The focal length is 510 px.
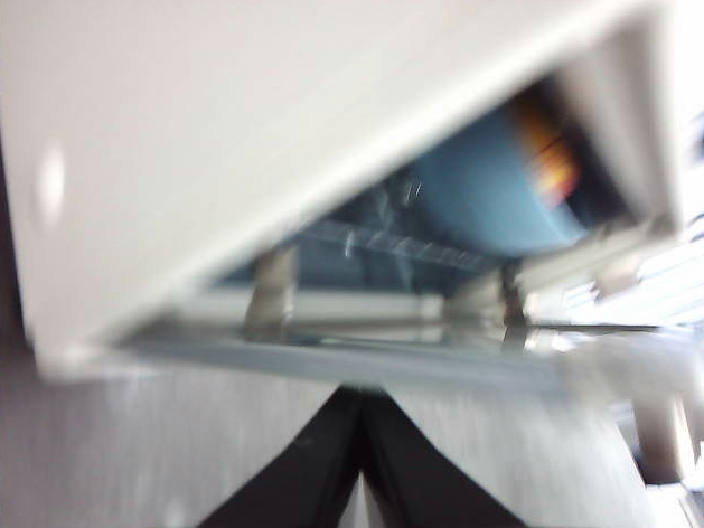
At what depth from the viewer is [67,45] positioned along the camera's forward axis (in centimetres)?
15.8

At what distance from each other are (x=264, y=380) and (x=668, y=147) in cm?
21.8

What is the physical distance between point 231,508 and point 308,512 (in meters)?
0.011

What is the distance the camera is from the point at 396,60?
0.095 meters

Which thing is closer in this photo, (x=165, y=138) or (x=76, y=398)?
(x=165, y=138)

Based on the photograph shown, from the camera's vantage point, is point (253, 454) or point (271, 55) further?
point (253, 454)

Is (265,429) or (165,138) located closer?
(165,138)

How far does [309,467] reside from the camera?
0.081 meters

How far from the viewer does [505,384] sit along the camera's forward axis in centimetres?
10.2

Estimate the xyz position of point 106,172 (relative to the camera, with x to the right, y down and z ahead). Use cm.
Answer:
(-6.7, -2.5, 14.1)

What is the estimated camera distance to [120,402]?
21.2 centimetres

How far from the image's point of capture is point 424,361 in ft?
0.347

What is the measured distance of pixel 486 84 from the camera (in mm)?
88

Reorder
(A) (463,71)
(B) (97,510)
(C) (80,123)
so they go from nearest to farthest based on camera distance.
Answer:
(A) (463,71) < (C) (80,123) < (B) (97,510)

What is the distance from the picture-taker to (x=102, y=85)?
0.146m

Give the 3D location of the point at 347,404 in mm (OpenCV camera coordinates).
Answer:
(-1, 29, 103)

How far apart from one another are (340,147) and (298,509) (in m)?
0.065

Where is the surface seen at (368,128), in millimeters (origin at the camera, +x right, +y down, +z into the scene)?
(3, -26, 97)

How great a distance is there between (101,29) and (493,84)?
0.119 metres

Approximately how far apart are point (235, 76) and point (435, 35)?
1.94 inches

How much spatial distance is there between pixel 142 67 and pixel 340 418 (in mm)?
105

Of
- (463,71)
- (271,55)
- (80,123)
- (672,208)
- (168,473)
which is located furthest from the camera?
(672,208)

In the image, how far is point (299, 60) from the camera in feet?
0.354
